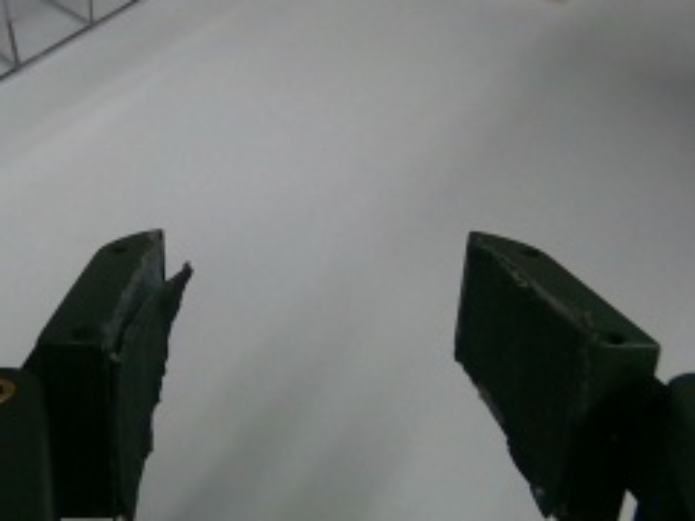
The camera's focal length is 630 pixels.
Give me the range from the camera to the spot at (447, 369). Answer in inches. approximately 8 inches
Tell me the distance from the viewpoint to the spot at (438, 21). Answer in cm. approximately 32 centimetres
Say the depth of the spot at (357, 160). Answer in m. approximately 0.25 metres
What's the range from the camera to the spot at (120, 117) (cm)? approximately 23 centimetres
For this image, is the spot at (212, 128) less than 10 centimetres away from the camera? no
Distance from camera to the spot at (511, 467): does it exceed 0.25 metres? no
